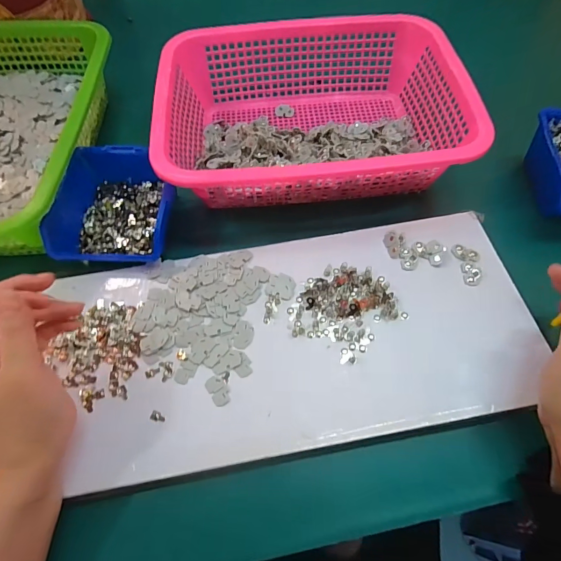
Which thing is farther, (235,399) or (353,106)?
(353,106)

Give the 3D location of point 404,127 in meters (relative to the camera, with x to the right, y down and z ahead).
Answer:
(0.162, -0.200, 0.476)

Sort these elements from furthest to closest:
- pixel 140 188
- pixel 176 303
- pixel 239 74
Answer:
pixel 239 74, pixel 140 188, pixel 176 303

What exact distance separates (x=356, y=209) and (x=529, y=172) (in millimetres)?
211

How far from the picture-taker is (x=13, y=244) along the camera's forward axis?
0.383 m

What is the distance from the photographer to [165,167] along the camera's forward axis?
0.358m

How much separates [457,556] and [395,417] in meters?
0.823

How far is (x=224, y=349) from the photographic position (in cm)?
33.6

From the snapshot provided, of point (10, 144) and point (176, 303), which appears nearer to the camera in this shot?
point (176, 303)

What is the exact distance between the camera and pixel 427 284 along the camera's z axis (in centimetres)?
36.4

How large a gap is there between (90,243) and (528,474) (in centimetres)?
46.9

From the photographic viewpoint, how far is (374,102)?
0.526 m

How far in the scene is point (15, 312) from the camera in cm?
23.6

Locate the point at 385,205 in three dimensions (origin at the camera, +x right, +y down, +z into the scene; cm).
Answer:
(13.7, -9.7, 47.2)

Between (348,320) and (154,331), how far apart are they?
0.186 m

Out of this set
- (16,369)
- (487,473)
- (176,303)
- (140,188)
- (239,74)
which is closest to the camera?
(16,369)

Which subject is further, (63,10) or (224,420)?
(63,10)

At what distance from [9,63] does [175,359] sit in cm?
51.6

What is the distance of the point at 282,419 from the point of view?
30.8 centimetres

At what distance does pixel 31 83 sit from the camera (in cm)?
49.6

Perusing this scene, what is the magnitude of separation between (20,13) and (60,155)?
0.315 metres

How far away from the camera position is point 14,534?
0.793 feet

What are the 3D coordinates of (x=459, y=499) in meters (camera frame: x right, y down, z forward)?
(0.144, 0.176, 0.289)
